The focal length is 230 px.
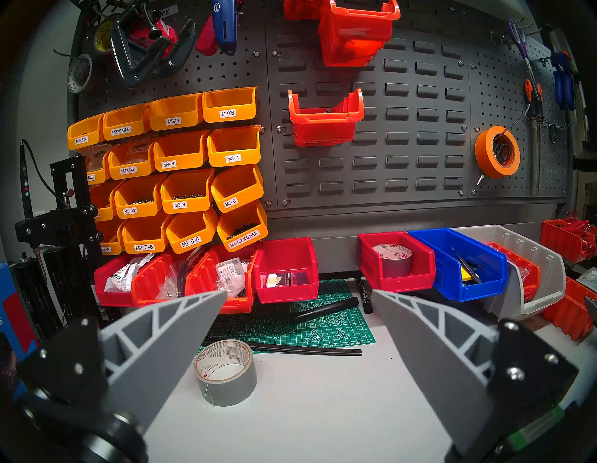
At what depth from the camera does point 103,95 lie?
41.1 cm

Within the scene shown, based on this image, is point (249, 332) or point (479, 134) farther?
point (479, 134)

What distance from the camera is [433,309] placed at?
75 millimetres

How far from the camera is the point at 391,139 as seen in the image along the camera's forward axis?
1.528ft

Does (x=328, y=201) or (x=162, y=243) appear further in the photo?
(x=328, y=201)

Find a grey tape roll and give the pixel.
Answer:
[226, 372]

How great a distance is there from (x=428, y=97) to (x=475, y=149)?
0.536 feet

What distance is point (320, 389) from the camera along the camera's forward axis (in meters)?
0.312

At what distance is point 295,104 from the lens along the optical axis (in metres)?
0.319

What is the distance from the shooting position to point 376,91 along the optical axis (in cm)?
43.8

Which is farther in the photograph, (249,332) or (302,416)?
(249,332)

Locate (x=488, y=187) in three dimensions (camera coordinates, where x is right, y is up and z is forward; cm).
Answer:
(47.5, 11.2, 50.3)

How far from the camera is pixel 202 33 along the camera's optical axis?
1.020ft

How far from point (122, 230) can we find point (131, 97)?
11.43 inches

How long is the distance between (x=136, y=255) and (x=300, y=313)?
0.376 m

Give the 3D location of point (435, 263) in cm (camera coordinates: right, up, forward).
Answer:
(25.3, -5.7, 39.7)

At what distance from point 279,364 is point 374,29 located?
1.779 feet

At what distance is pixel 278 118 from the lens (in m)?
0.447
